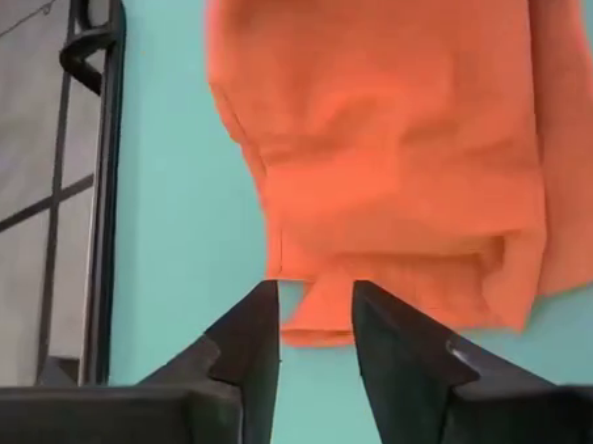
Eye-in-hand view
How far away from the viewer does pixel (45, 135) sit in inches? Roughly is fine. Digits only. 92
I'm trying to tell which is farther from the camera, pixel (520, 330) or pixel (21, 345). pixel (21, 345)
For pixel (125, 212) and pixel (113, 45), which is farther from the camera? pixel (113, 45)
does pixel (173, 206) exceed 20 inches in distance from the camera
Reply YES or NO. NO.
